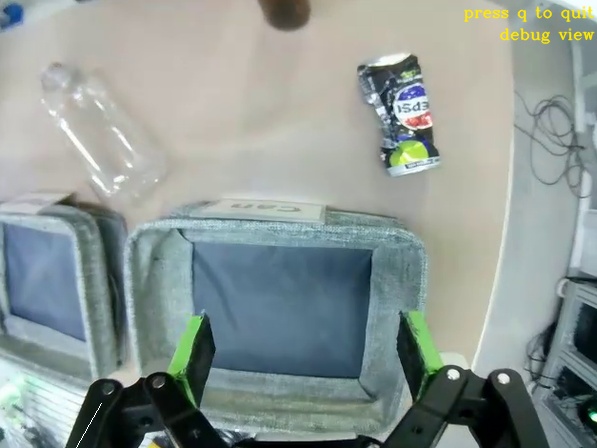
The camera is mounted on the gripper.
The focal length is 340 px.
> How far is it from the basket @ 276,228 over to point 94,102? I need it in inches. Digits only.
12.4
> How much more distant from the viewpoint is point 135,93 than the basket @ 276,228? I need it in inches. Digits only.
3.2
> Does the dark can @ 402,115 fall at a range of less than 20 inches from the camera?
yes
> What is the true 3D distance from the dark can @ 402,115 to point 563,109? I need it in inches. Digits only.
54.9
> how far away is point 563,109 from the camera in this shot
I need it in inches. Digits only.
44.7
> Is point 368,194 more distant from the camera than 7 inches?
yes
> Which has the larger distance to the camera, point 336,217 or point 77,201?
point 77,201
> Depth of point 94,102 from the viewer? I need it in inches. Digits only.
15.1
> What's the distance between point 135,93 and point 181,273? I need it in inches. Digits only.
9.1
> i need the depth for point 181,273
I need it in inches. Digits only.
15.0
